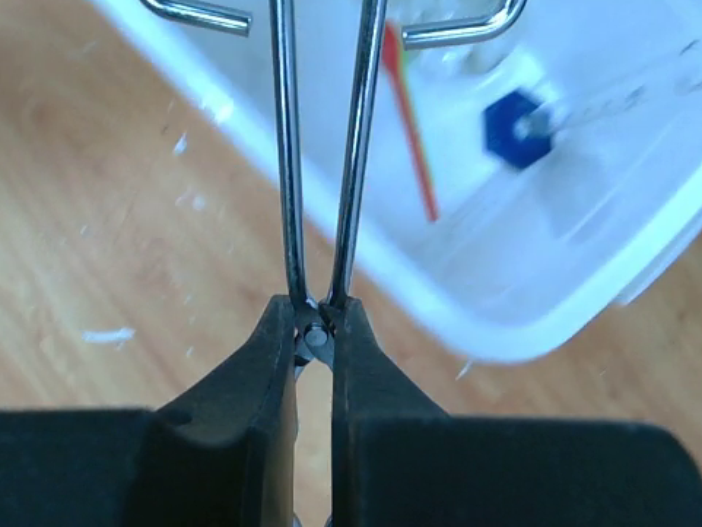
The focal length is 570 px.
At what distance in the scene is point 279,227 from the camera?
394 millimetres

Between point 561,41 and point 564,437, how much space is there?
39.3 centimetres

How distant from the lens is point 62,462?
0.104 ft

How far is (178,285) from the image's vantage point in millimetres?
387

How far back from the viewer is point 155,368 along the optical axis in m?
0.385

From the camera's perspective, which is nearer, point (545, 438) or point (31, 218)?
point (545, 438)

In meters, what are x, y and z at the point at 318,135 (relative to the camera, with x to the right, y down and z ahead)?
(-0.023, -0.091, 0.396)

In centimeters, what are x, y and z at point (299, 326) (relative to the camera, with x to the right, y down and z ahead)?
(-1.1, 1.3, 11.7)

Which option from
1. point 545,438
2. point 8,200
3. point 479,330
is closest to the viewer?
point 545,438

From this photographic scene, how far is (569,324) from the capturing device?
230mm

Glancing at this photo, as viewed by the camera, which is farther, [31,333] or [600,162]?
[31,333]

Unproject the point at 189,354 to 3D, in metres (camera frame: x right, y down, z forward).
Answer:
(-0.110, 0.061, 0.388)

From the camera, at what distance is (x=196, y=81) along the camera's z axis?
8.37 inches

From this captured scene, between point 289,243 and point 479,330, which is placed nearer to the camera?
point 289,243

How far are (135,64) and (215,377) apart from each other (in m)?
0.356

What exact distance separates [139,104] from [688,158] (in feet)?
1.086

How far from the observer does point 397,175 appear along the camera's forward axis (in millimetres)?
401

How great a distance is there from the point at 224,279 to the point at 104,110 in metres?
0.142

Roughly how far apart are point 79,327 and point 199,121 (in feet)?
0.529

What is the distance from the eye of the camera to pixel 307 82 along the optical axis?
0.395 m

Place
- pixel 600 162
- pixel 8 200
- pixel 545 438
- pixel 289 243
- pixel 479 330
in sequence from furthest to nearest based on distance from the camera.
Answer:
pixel 8 200 > pixel 600 162 > pixel 479 330 > pixel 289 243 > pixel 545 438

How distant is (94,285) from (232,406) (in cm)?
34.2

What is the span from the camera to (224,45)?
38.5 cm
